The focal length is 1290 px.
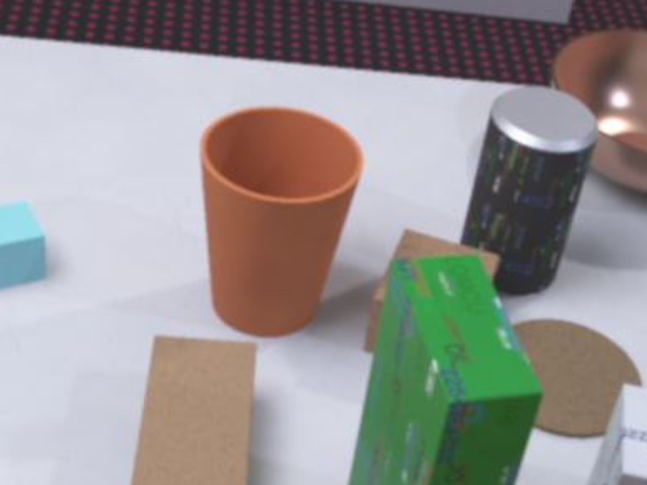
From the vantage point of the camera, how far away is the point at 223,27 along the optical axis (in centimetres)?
280.9

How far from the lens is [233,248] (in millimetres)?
716

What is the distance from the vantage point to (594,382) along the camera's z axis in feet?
2.478

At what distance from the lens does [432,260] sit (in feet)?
1.855

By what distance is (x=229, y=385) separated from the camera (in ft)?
2.206

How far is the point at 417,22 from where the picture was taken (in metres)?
2.935

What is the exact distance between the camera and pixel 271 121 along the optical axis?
0.750m

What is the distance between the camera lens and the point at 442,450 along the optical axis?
518 millimetres

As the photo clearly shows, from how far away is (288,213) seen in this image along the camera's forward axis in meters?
0.687
